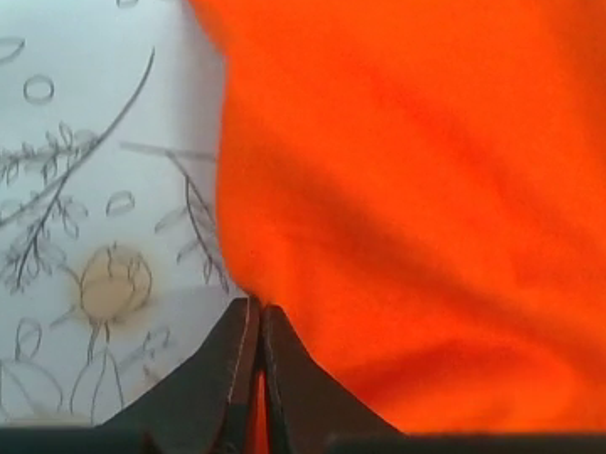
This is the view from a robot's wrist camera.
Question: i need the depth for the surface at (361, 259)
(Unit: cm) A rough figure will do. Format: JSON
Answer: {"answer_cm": 15}

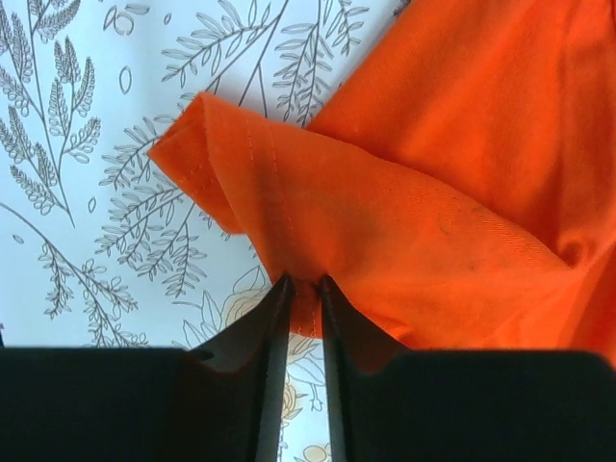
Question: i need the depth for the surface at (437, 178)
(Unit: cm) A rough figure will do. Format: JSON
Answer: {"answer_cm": 13}

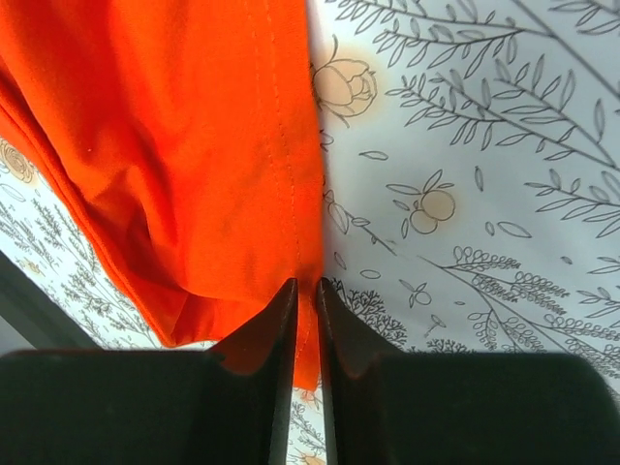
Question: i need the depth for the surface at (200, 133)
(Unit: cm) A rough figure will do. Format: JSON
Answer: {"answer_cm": 13}

